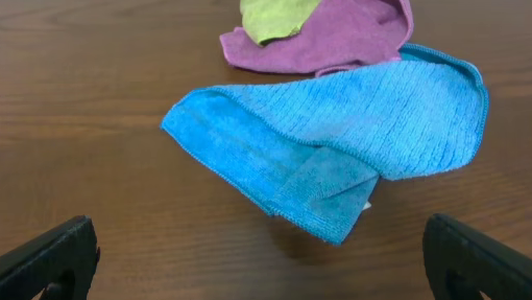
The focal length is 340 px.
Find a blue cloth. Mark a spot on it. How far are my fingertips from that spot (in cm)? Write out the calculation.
Where the fingertips would meet: at (253, 242), depth ≈ 9.5 cm
Blue cloth: at (300, 140), depth ≈ 28.9 cm
Ahead = object depth − fingertip depth = 28.9 − 9.5 = 19.4 cm
Right of the fingertips ≈ 4.0 cm
Down from the fingertips ≈ -1.5 cm
Total distance = √(ahead² + right² + down²) = √(19.4² + 4.0² + (-1.5)²) = 19.9 cm
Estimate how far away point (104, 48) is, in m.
0.424
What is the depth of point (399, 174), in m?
0.256
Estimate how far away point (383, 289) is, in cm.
21.4
